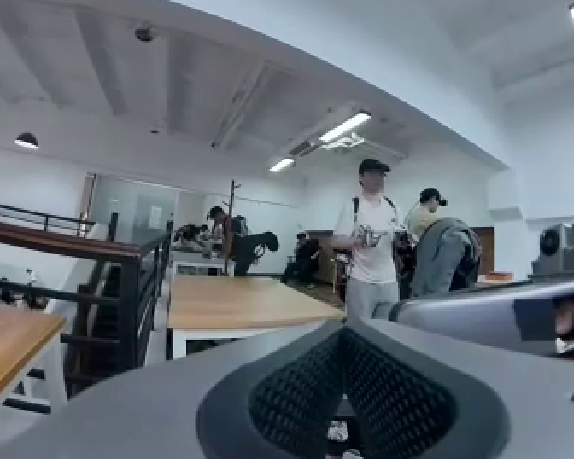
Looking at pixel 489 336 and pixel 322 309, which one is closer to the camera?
pixel 489 336

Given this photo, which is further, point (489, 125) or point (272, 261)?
point (272, 261)

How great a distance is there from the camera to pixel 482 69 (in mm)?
2126

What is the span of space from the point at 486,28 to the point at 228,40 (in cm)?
245.9

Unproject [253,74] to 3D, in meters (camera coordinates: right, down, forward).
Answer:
(-0.564, -2.249, 3.425)

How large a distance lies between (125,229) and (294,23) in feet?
22.413

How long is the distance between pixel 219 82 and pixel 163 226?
427.1 centimetres

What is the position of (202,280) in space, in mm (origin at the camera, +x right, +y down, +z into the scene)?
(-598, 362, 1834)

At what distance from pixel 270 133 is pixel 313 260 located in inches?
119.49

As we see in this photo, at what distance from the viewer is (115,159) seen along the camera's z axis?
18.337 ft

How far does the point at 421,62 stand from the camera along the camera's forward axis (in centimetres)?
166.2

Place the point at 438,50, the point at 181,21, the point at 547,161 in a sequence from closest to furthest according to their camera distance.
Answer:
the point at 181,21 → the point at 438,50 → the point at 547,161

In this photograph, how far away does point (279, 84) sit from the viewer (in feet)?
12.143

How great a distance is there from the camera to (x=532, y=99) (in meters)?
2.084

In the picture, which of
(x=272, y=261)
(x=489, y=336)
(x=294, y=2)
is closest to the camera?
(x=489, y=336)

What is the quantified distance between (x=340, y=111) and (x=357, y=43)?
287.7 centimetres

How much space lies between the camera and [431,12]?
5.681 feet

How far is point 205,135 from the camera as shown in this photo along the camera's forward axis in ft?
20.383

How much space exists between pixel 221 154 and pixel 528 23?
660.3 centimetres

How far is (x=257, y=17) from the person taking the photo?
112.3cm

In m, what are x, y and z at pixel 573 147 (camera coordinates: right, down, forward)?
(3.166, -0.863, 1.699)

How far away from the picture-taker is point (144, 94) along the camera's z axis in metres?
4.531

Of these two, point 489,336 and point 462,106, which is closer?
point 489,336
